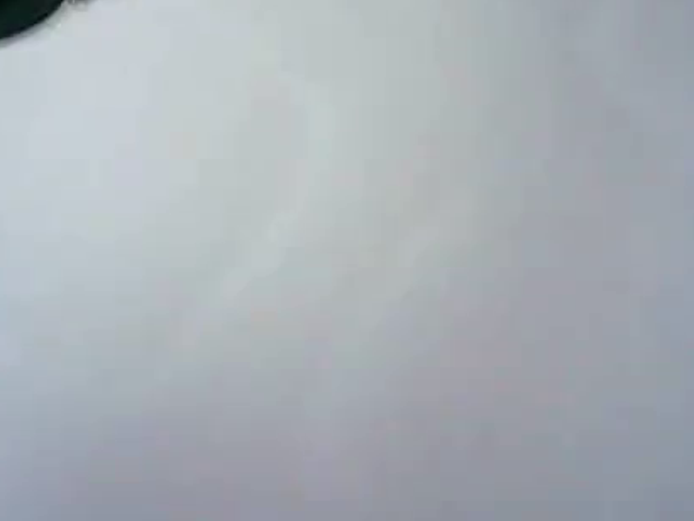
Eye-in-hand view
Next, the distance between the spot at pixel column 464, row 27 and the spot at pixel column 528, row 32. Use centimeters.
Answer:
~2.0 centimeters
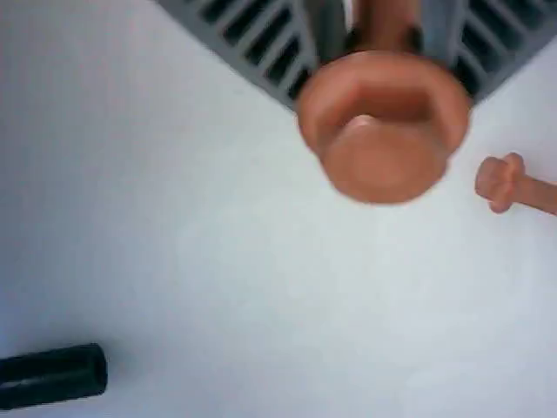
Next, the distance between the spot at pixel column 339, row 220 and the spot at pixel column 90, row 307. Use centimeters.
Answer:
~17.7 centimeters
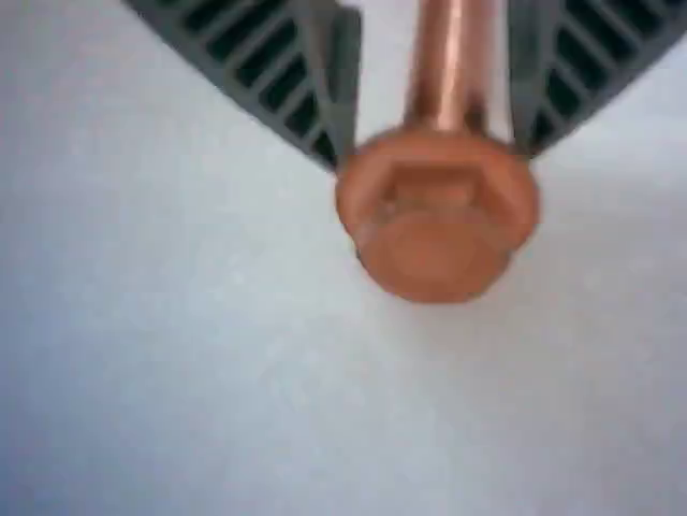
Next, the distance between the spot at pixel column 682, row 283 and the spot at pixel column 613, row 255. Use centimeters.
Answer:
~2.4 centimeters
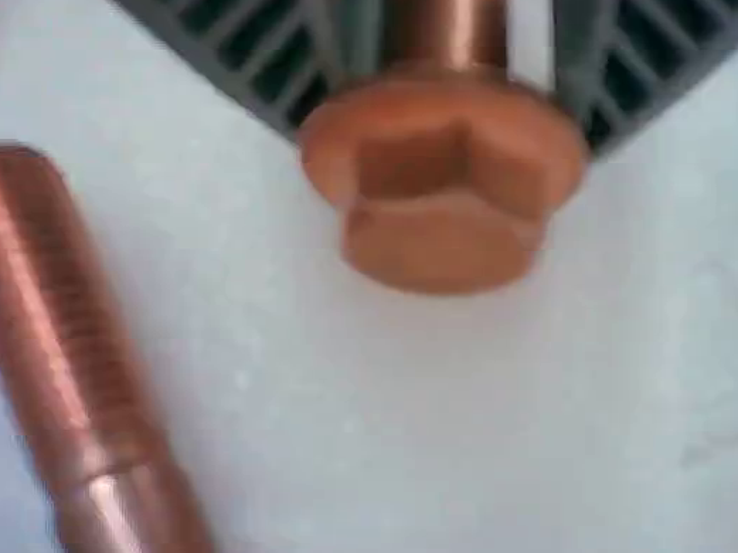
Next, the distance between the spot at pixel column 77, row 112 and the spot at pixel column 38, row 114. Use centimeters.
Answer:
~0.6 centimeters
